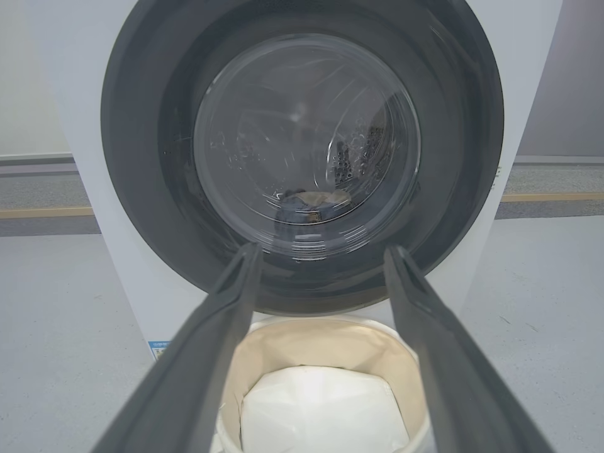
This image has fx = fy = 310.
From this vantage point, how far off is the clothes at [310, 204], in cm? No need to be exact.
Around 46 centimetres
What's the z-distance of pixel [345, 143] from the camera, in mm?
Around 414 millimetres
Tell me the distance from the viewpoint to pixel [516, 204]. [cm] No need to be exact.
Around 118 centimetres
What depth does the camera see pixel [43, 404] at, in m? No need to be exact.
Around 0.65 metres
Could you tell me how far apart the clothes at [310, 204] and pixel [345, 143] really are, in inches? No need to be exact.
Around 4 inches
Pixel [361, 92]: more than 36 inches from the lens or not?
No
